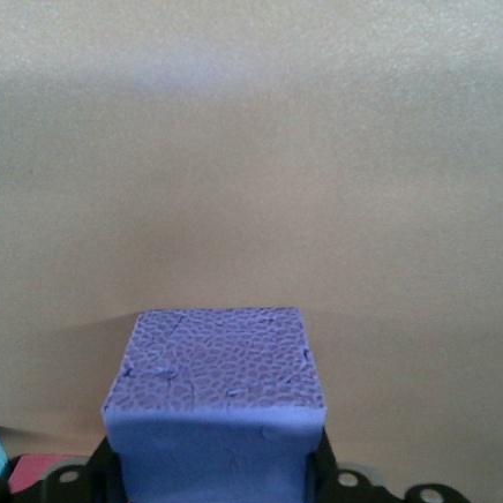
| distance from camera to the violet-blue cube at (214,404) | 4.9 in. |
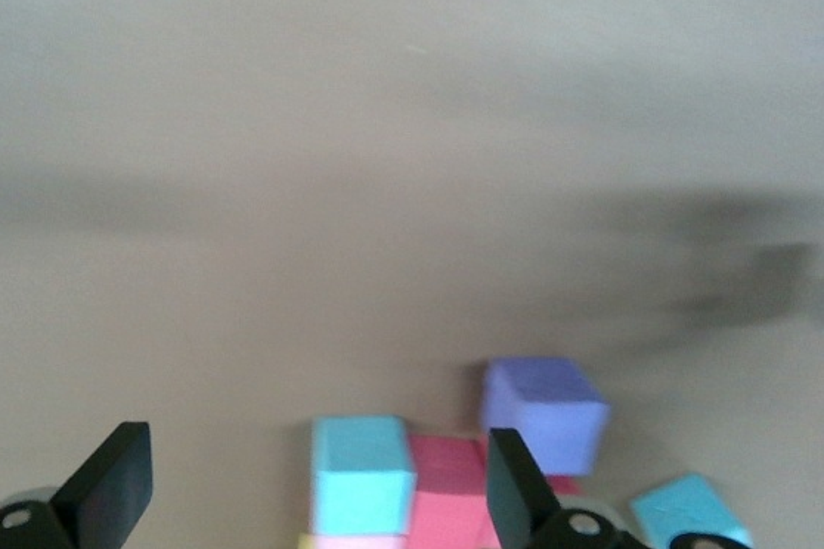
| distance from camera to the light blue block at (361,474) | 15.3 in. |
